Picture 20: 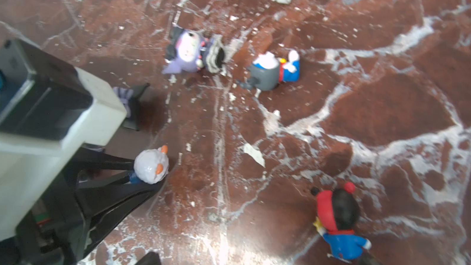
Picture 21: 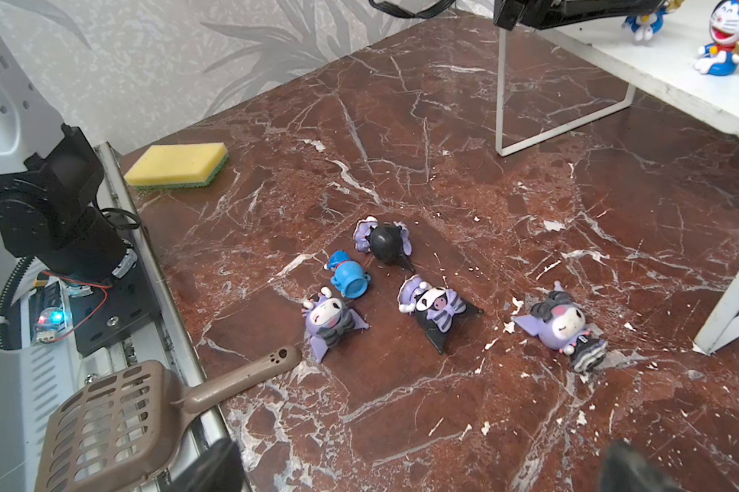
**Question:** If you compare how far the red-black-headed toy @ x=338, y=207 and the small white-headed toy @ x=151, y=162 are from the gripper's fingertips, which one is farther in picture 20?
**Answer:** the small white-headed toy

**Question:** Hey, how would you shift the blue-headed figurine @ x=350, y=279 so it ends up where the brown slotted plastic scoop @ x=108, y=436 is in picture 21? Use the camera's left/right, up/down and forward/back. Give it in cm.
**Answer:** left 16.4 cm, down 9.8 cm and back 7.3 cm

